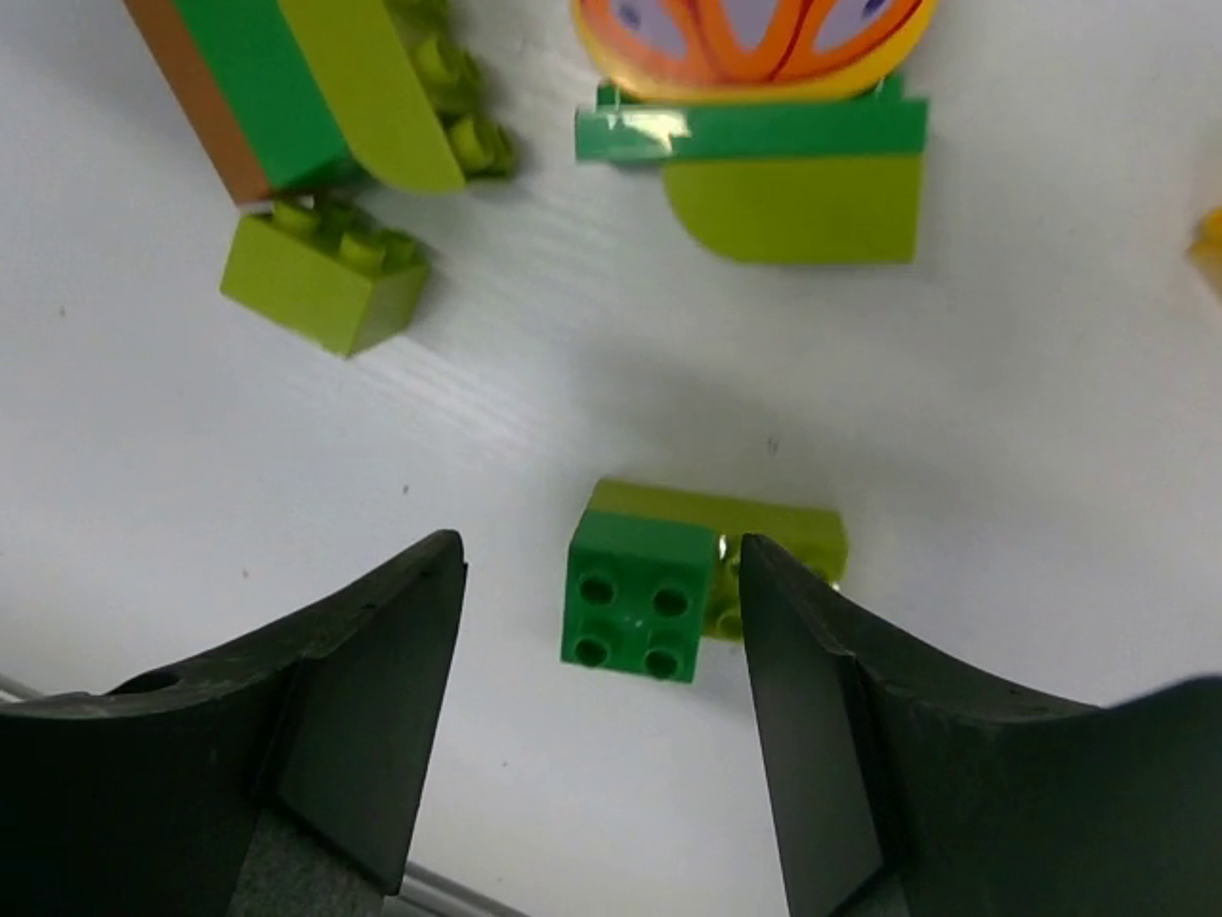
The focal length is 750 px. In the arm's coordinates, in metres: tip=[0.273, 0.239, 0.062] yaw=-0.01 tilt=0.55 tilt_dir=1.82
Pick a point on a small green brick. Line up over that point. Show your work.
Small green brick: pixel (638, 587)
Spot straight below the gripper: (636, 463)
Gap right in the image: about 0.006 m
Gap up in the image: about -0.014 m
Image right, in the arm's axes = (cos(yaw), sin(yaw)) = (cos(-0.01), sin(-0.01)) = (1.000, -0.010)
Image up, in the arm's axes = (-sin(yaw), cos(yaw)) = (0.010, 1.000)
Move = gap right * image right + gap up * image up = 0.006 * (1.000, -0.010) + (-0.014) * (0.010, 1.000) = (0.006, -0.014) m
Target = tip + move = (0.273, 0.239) + (0.006, -0.014) = (0.279, 0.225) m
Length of the move = sqrt(0.006^2 + (-0.014)^2) = 0.015 m
Lined up already (within 0.02 m)? 0.015 < 0.02, so yes
